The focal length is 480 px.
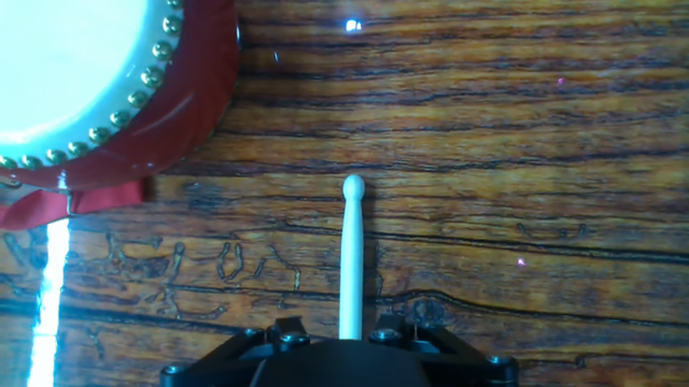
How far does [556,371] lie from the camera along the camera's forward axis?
0.319 metres

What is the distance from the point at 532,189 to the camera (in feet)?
1.071

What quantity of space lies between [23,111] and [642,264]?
1.211ft

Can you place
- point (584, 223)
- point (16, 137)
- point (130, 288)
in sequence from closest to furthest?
1. point (16, 137)
2. point (584, 223)
3. point (130, 288)

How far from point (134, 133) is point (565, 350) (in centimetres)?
29.5

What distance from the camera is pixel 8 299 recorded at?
0.355 meters

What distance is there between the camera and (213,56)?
277 mm

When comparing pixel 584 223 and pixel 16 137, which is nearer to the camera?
pixel 16 137

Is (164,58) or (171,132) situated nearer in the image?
(164,58)

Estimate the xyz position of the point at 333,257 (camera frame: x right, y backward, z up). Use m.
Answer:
(-0.010, -0.336, -0.047)

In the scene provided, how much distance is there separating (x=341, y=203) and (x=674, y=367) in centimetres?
24.0

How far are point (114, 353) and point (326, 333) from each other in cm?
15.2

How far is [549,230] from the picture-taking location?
32.4cm

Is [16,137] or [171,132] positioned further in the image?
[171,132]

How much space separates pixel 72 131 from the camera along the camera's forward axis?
0.782 ft

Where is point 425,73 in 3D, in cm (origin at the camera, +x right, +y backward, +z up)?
(5.4, -33.6, 8.0)

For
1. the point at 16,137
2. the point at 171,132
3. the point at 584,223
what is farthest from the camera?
the point at 584,223

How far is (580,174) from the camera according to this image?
12.76 inches

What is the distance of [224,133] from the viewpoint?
34.7 cm

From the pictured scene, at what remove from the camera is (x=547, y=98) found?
1.077 feet

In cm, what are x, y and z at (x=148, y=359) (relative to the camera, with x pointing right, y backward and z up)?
(-14.1, -34.4, -12.0)

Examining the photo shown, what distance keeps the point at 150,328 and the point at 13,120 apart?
17.2 cm

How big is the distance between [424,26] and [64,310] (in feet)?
1.070
